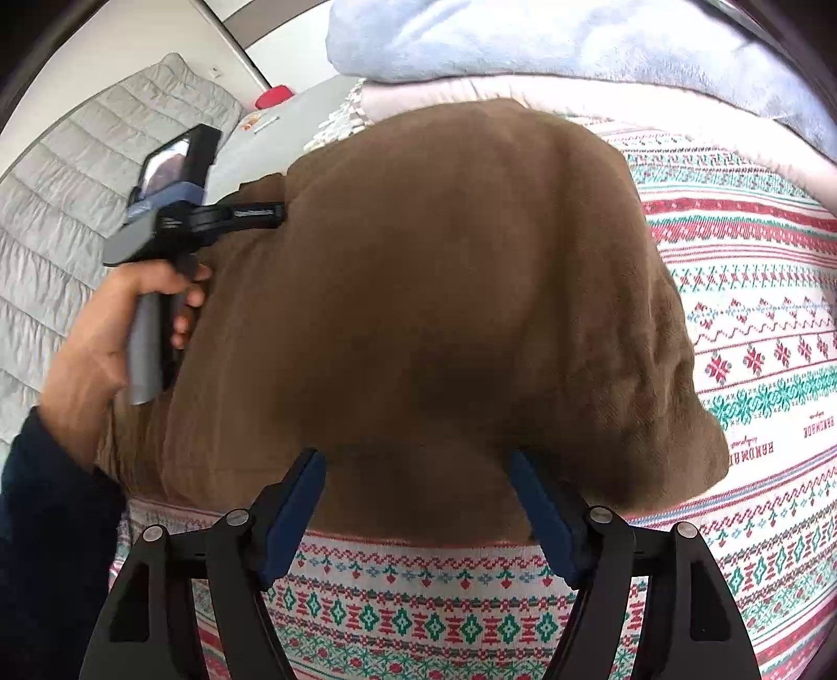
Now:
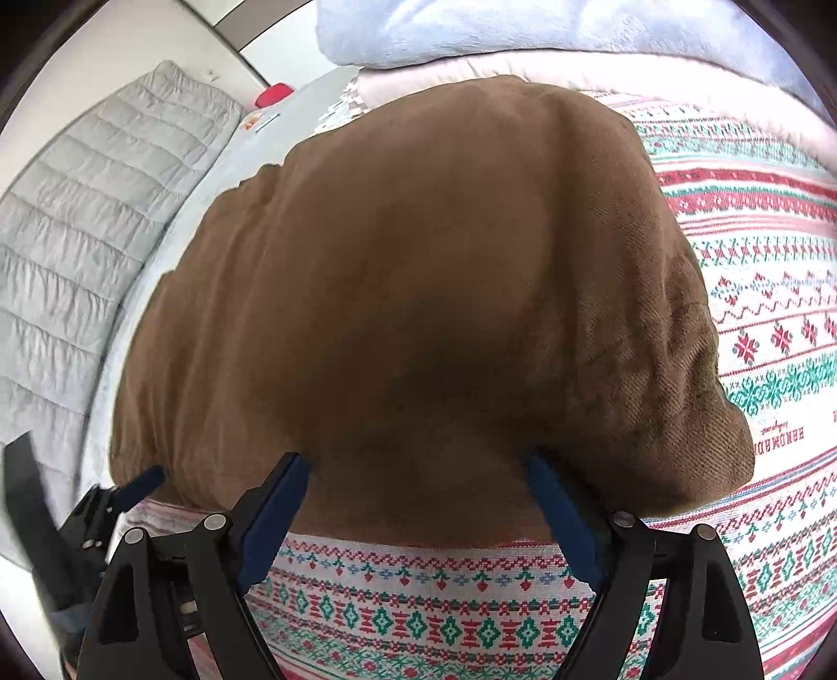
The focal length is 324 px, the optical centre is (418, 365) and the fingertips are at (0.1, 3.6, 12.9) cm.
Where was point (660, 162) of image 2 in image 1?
[648, 191]
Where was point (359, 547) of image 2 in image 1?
[347, 546]
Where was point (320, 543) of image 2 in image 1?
[308, 541]
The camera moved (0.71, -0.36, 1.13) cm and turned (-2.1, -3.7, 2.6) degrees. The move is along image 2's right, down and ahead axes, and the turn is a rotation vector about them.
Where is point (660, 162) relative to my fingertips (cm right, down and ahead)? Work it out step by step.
Match in image 1: (648, 191)
Lens distortion: too large to triangulate
Estimated depth ≈ 14.8 cm
Right of the camera ≈ 17.6 cm
Down from the camera ≈ -14.8 cm
From the fingertips = (right, down, depth) - fingertips = (17.6, -14.8, 14.8) - (0.1, 3.6, 12.9) = (17.5, -18.4, 1.9) cm
Between the fingers? no
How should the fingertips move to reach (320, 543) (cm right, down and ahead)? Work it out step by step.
Match in image 1: (308, 541)
Lens distortion: large, but it mostly cancels out here
Corrected for the turn = (308, 541) rotated by (2.1, 3.7, -2.6) degrees = (340, 527)
Shift in x = 340 - 320 = 20 px
Pixels from centre = 340 - 418 = -78 px
Depth = (focal length × move right - pixels from centre × move ahead) / shift = (324 × 0.71 - (-78) × 1.13) / 20 = (230.04 - (-88.14)) / 20 = 318.18 / 20 = 15.9 cm
Right of the camera ≈ -5.6 cm
Down from the camera ≈ 10.1 cm
From the fingertips = (right, down, depth) - fingertips = (-5.6, 10.1, 15.9) - (0.1, 3.6, 12.9) = (-5.7, 6.5, 3.0) cm
Between the fingers? no
